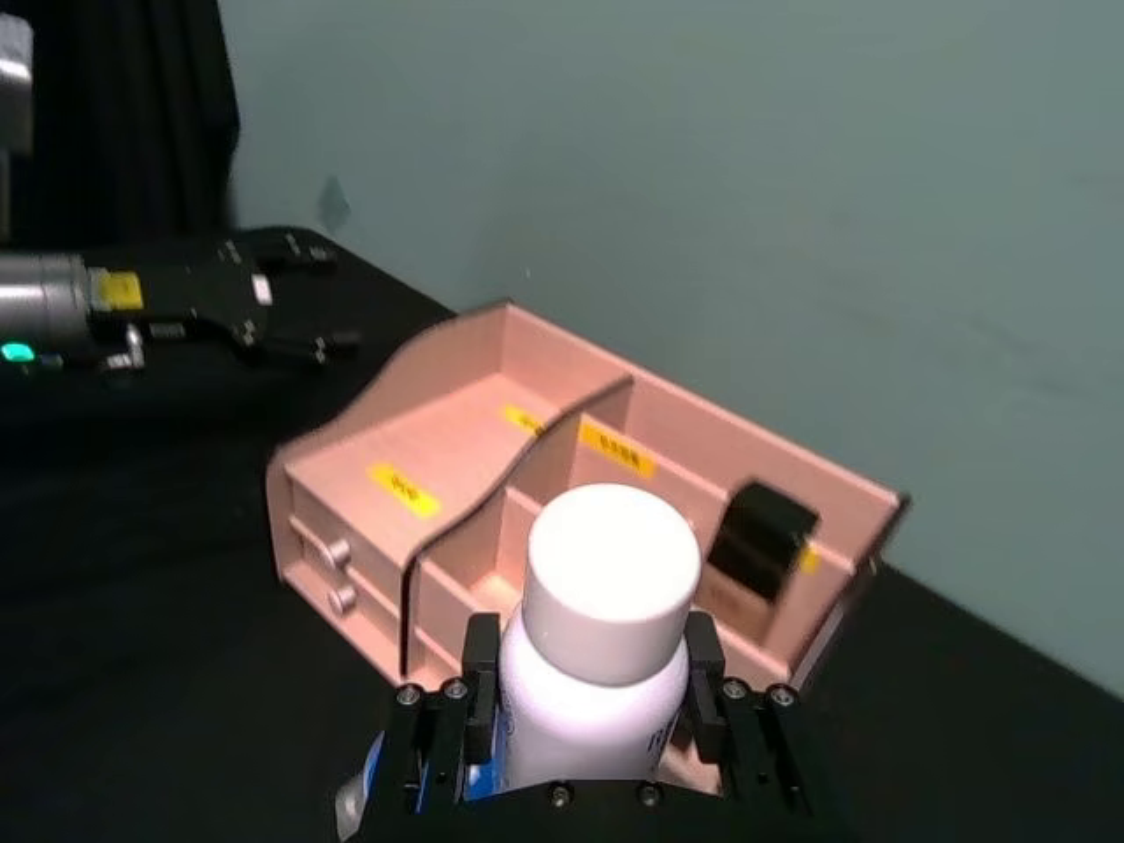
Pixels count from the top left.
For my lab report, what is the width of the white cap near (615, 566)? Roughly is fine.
Just about 30 mm.

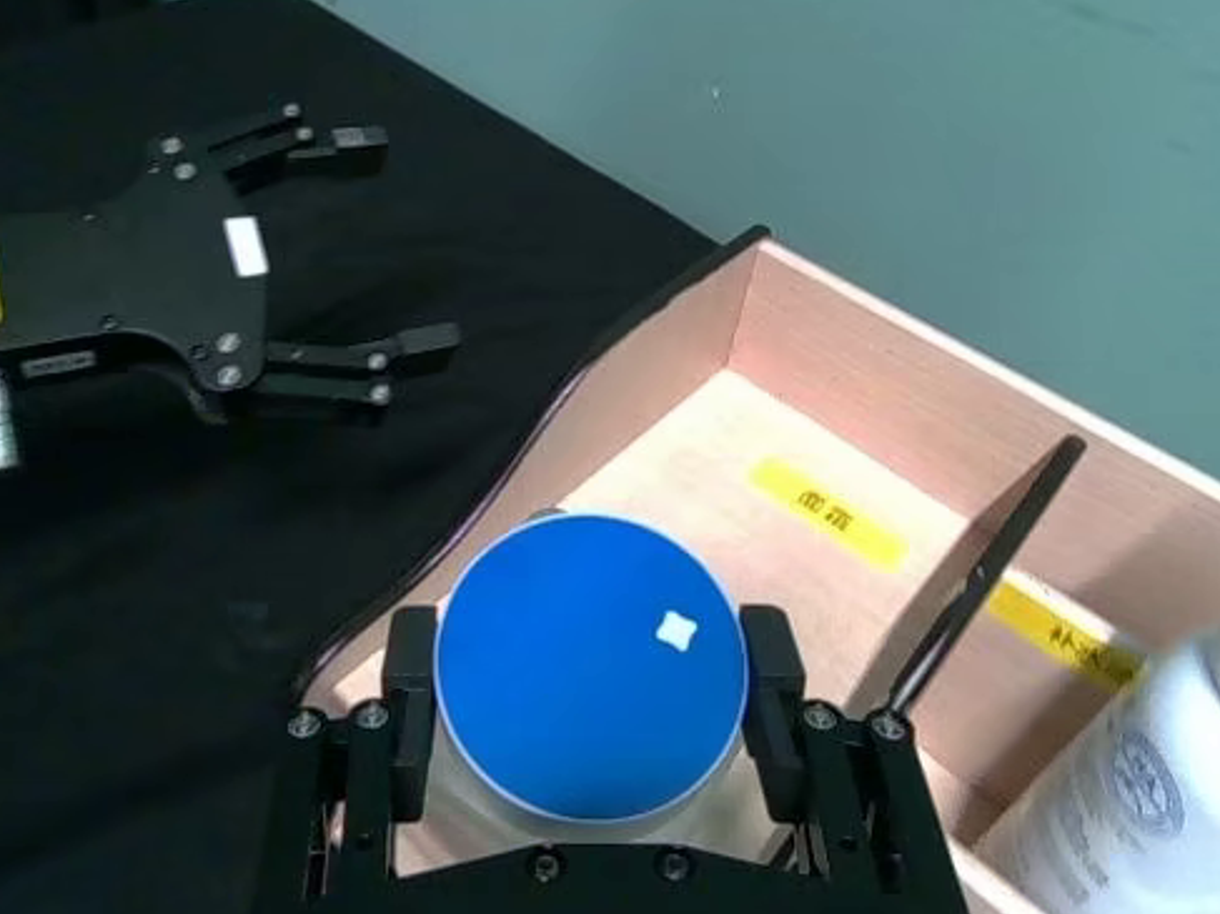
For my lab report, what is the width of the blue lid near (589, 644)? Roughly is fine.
Just about 46 mm.

